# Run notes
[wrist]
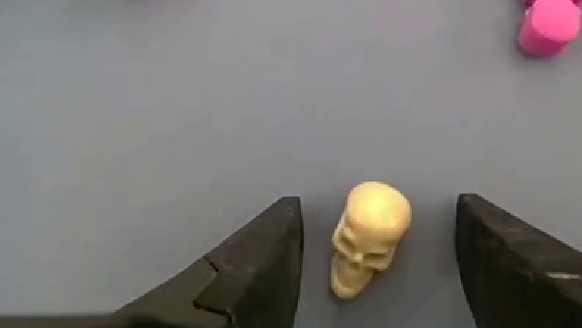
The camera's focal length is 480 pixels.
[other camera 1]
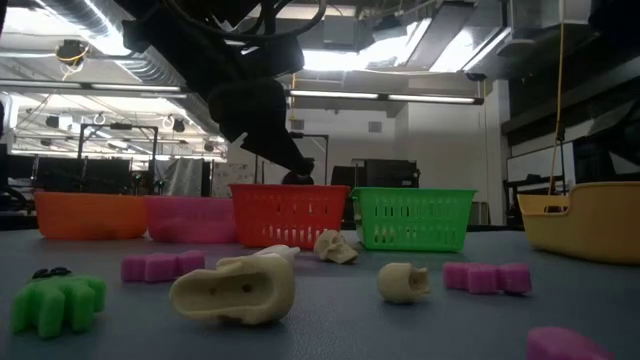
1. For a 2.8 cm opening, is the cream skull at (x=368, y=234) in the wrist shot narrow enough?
yep
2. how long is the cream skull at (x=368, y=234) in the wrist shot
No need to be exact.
3 cm
